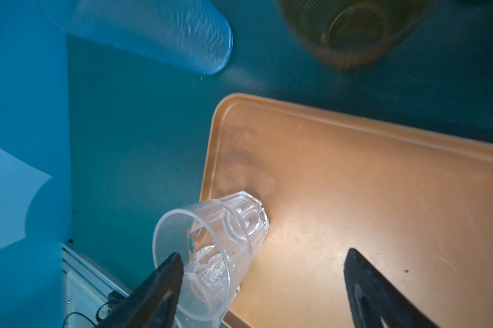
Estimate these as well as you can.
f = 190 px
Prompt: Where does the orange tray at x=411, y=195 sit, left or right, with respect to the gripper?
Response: right

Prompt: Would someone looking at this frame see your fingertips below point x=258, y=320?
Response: no

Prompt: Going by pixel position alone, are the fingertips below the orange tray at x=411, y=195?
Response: yes

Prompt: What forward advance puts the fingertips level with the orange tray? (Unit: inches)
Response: 2.5 in

